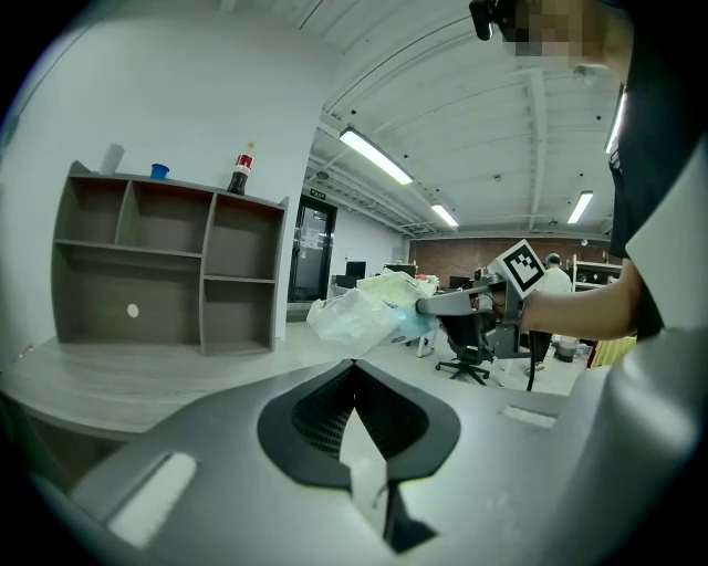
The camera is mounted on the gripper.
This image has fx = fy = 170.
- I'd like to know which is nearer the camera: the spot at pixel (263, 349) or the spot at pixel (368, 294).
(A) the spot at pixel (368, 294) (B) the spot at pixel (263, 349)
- A
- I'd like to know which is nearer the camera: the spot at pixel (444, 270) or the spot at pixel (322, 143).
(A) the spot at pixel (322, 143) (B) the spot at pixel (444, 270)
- A
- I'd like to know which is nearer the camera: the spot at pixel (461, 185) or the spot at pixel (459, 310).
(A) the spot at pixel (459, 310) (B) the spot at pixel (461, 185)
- A
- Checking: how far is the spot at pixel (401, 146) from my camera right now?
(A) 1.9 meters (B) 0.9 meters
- A
